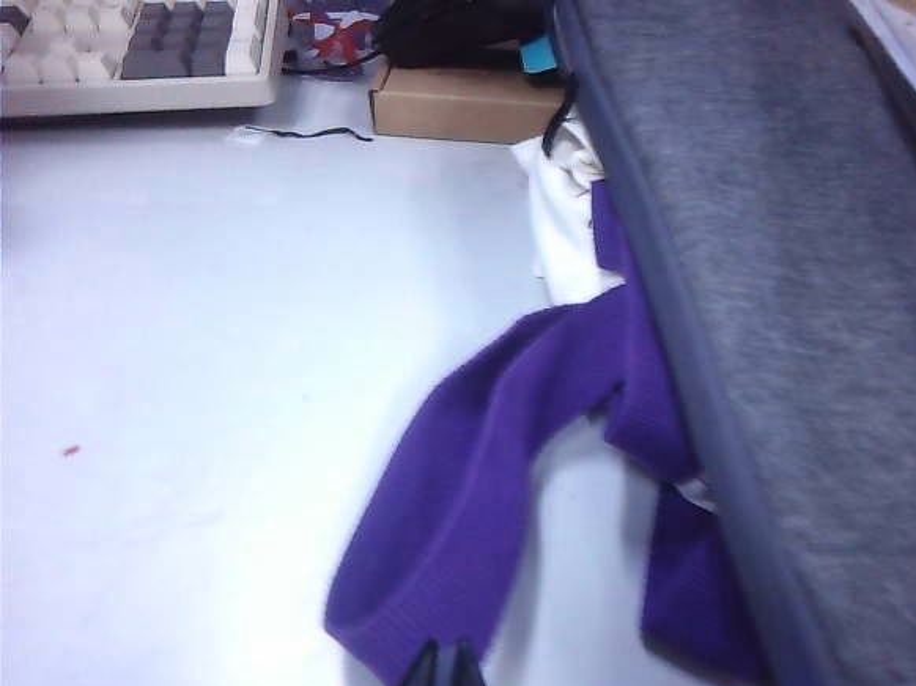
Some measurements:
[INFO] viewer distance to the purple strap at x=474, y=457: 221 mm
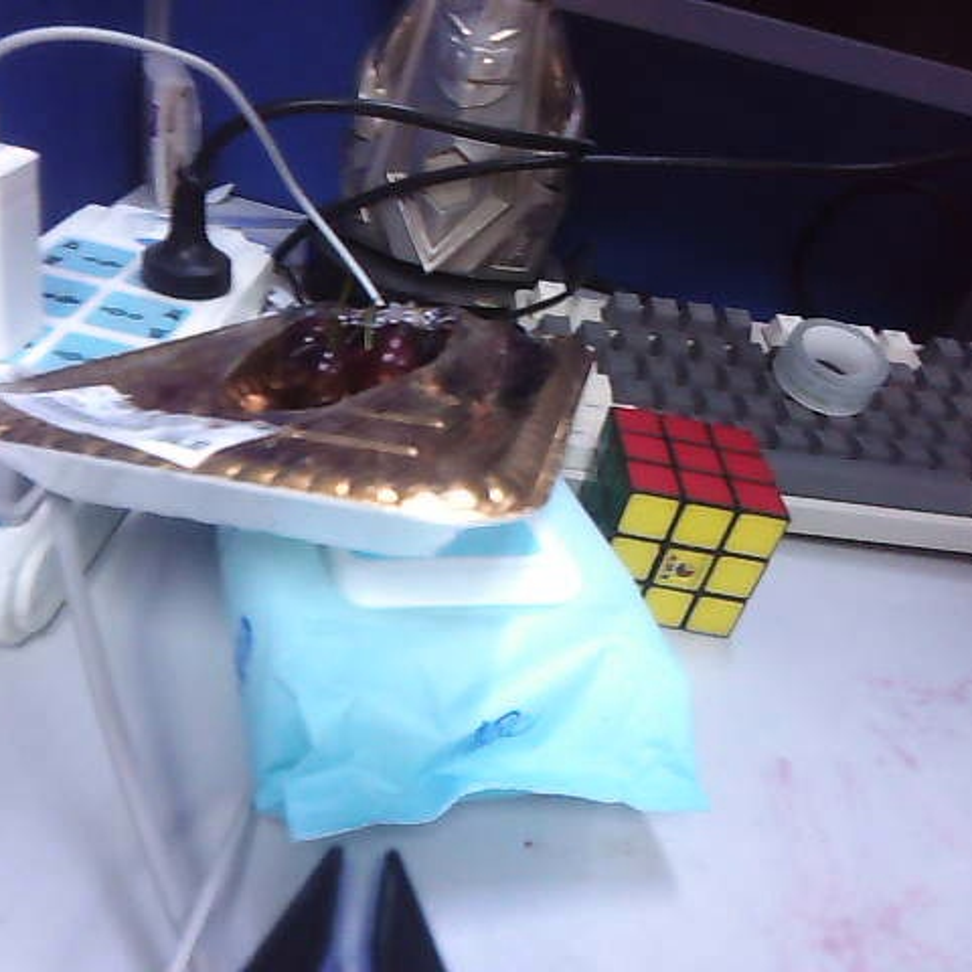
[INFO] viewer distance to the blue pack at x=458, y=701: 228 mm
